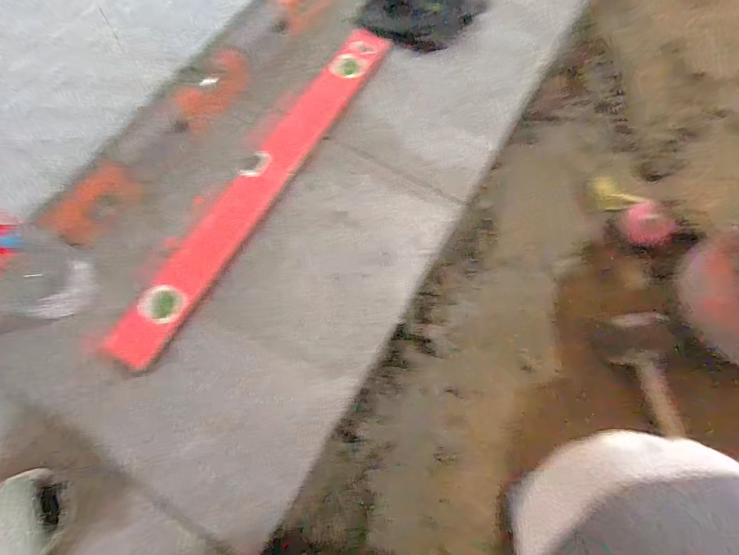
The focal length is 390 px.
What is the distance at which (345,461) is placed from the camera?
467 millimetres

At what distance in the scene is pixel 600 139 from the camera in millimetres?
672

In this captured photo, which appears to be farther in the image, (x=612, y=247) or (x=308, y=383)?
(x=612, y=247)

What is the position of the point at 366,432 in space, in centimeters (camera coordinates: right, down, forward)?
(-0.4, 19.2, 48.4)

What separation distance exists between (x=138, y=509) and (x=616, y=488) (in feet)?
1.719

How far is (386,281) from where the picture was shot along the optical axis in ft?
1.725

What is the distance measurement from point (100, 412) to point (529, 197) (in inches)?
28.26

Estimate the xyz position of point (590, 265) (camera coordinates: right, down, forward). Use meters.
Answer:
(0.334, -0.018, 0.591)

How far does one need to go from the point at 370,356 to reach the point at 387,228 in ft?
0.584

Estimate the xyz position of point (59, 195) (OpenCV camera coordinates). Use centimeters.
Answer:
(-41.8, -11.0, 52.6)

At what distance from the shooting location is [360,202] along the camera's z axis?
563mm

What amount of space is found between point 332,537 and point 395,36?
2.365 ft

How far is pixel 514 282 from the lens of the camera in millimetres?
559

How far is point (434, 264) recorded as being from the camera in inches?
21.30

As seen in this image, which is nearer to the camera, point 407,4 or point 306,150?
point 306,150

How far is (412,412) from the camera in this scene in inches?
20.08

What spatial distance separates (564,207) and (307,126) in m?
0.425

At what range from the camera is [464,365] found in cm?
53.6

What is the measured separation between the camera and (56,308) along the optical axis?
0.480 m

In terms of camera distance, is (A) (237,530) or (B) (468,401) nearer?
(A) (237,530)

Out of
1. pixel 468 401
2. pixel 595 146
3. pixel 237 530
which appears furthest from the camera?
pixel 595 146

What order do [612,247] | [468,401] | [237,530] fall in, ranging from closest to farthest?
[237,530]
[468,401]
[612,247]

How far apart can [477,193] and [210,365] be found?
0.431m
